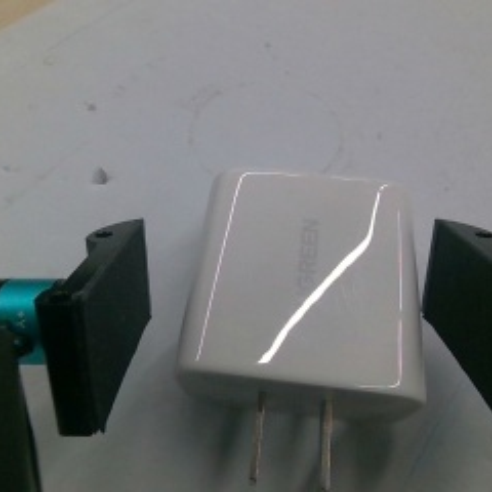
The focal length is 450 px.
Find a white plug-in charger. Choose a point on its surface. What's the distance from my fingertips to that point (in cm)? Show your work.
Where the fingertips would meet: pixel (286, 275), depth ~ 11.4 cm
White plug-in charger: pixel (304, 294), depth ~ 7.8 cm
Forward = object depth - fingertip depth = 7.8 - 11.4 = -3.6 cm
Right of the fingertips ~ 0.0 cm
Down from the fingertips ~ 0.1 cm
Distance = sqrt(forward**2 + right**2 + down**2) = sqrt((-3.6)**2 + 0.0**2 + 0.1**2) = 3.6 cm
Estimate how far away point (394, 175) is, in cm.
13.7
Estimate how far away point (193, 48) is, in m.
0.171
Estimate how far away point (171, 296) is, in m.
0.116
